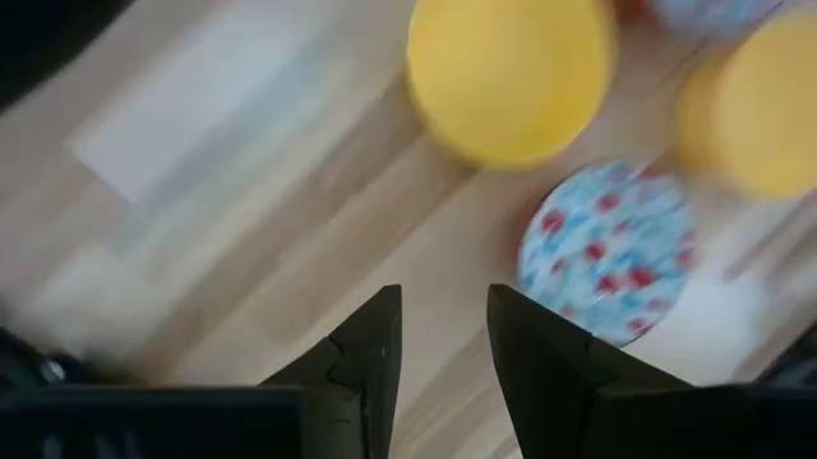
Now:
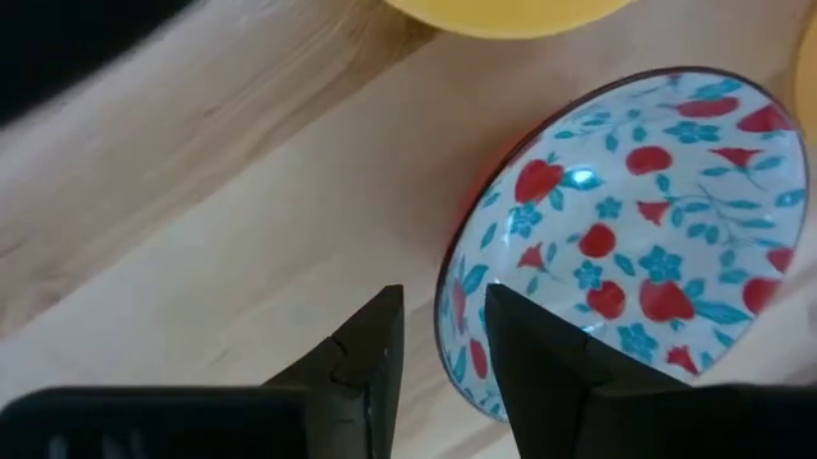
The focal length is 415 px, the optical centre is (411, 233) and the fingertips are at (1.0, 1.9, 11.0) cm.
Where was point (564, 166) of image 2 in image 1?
[565, 217]
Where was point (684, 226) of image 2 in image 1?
[638, 232]
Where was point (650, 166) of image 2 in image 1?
[610, 205]
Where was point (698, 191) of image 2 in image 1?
[639, 214]
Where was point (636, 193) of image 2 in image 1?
[610, 223]
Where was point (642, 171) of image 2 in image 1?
[607, 208]
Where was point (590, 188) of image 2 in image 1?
[583, 221]
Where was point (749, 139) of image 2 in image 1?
[648, 182]
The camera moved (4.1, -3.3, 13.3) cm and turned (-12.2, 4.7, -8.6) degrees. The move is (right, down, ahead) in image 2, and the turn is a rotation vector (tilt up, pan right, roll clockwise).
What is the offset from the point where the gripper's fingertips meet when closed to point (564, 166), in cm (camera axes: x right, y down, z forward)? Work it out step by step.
In image 1: (565, 217)
Lens distortion: small, but the parallax is too slight for a reliable depth
Depth by eye ≈ 13.9 cm
Right of the camera = (x − centre x) × depth / focal length = (564 − 411) × 13.9 / 415 = 5.1 cm
Down from the camera = (y − centre y) × depth / focal length = (166 − 233) × 13.9 / 415 = -2.2 cm
From the fingertips = (right, down, depth) − fingertips = (5.1, -2.2, 13.9) − (1.0, 1.9, 11.0) = (4.1, -4.1, 2.9) cm
Would closing now pinch that exact spot? no
